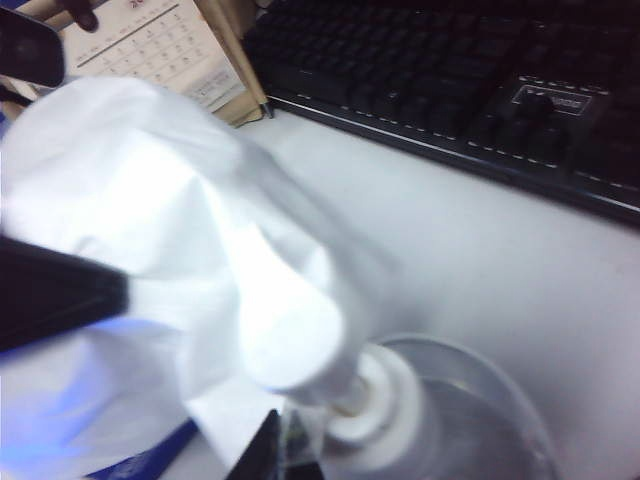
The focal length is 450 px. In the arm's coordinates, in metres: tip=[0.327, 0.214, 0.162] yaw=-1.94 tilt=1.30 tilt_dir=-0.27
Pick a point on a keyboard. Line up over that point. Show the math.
Keyboard: at (516, 92)
Where the gripper would land: below the image
Gap right in the image ≈ 0.097 m
Gap up in the image ≈ 0.221 m
Image right, in the arm's axes = (cos(yaw), sin(yaw)) = (cos(-1.94), sin(-1.94)) = (-0.361, -0.933)
Image up, in the arm's axes = (-sin(yaw), cos(yaw)) = (0.933, -0.361)
Move = gap right × image right + gap up × image up = 0.097 × (-0.361, -0.933) + 0.221 × (0.933, -0.361) = (0.171, -0.170) m
Goal = tip + move = (0.327, 0.214) + (0.171, -0.170) = (0.498, 0.044) m
Distance to move = √(0.171² + (-0.170)²) = 0.241 m
Already lined up (within 0.02 m)? 0.241 ≥ 0.02, so no
